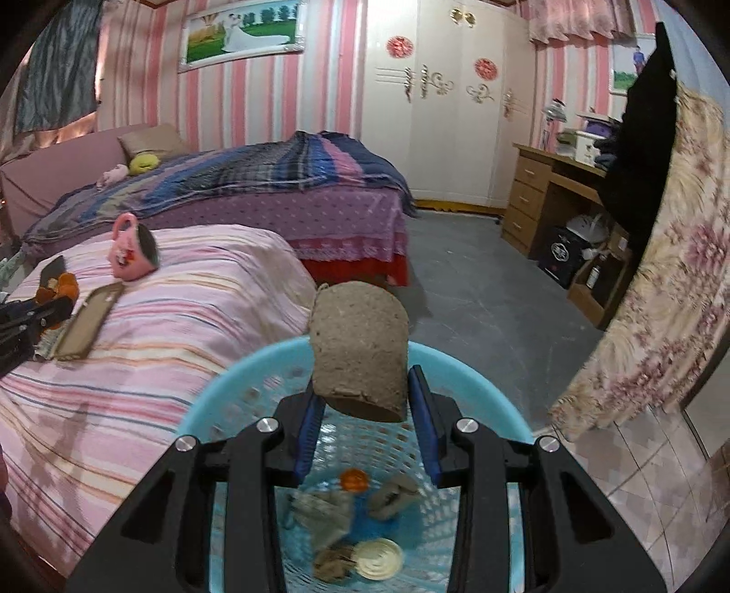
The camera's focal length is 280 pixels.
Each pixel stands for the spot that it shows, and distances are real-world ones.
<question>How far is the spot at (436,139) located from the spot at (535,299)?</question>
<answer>A string stretched from the spot at (436,139) to the spot at (535,299) would measure 5.0 feet.</answer>
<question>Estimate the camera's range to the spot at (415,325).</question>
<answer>The range from the camera to the spot at (415,325) is 3.5 feet.</answer>
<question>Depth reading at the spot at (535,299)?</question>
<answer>The estimated depth of the spot at (535,299) from the camera is 4.2 feet.</answer>
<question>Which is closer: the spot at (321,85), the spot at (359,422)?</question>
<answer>Of the spot at (321,85) and the spot at (359,422), the shallower in depth is the spot at (359,422).</answer>
